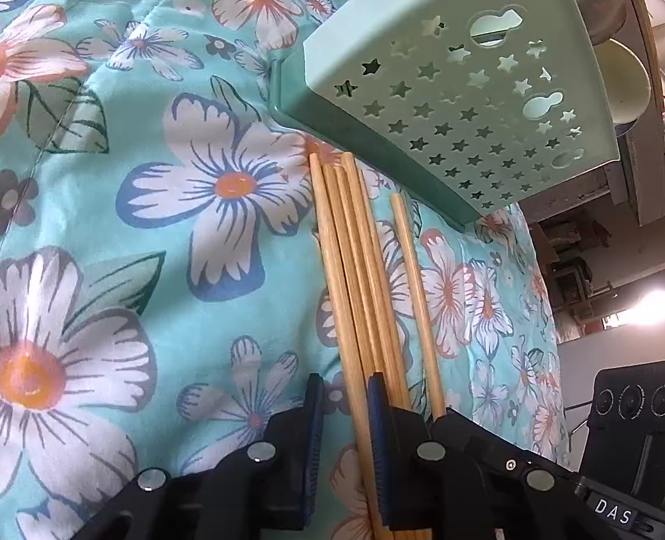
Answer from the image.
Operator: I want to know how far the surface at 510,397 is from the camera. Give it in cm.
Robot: Maybe 21.4 cm.
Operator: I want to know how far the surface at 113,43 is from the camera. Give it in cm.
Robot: 8.9 cm from the camera.
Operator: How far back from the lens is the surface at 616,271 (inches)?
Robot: I'd estimate 132.7 in.
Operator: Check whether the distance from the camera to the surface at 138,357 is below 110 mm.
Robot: yes
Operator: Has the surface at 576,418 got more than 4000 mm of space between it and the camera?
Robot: no
